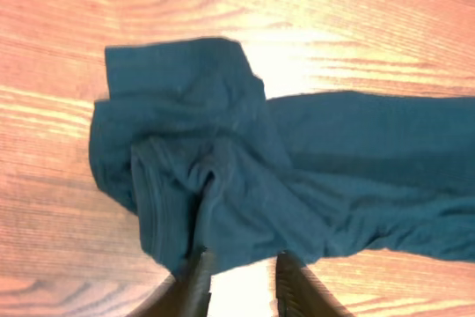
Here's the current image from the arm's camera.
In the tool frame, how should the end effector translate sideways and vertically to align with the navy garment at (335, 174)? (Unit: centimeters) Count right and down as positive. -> [9.6, 7.7]
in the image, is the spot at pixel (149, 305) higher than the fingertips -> no
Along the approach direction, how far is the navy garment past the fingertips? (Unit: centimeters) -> 19.5
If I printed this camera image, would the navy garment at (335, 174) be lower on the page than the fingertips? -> no
